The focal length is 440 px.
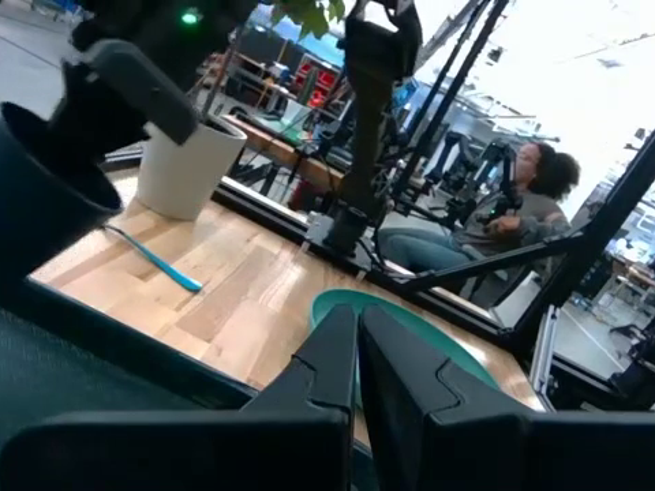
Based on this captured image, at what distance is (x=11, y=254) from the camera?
22.1 centimetres

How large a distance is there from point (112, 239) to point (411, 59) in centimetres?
41.4

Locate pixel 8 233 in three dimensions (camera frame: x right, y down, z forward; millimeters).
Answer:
(-156, -6, 213)

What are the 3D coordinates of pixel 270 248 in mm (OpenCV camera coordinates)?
(-88, 5, 688)

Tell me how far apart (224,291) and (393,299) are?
1.101 ft

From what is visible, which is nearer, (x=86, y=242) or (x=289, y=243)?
(x=86, y=242)

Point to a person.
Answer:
(528, 198)

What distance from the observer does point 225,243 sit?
62.4 centimetres

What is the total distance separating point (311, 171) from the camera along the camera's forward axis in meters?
1.715

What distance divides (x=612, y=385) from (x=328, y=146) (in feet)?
4.430

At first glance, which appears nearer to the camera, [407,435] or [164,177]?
[407,435]

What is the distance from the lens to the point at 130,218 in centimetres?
55.2

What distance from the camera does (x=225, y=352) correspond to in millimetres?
404

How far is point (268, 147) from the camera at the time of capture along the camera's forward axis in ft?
5.610

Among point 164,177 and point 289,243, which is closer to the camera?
point 164,177

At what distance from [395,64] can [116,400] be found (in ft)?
1.574

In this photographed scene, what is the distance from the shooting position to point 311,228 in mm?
796

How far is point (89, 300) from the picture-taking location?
1.234 ft
